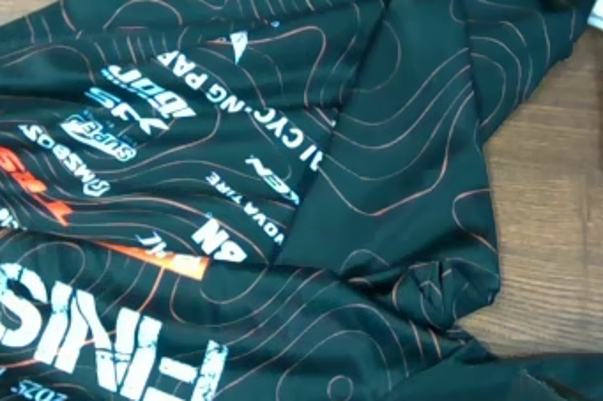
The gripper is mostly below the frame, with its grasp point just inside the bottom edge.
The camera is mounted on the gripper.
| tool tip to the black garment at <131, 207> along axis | 25.3 centimeters. |
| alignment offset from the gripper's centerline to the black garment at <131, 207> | Left: 7.2 centimeters / down: 9.0 centimeters. |
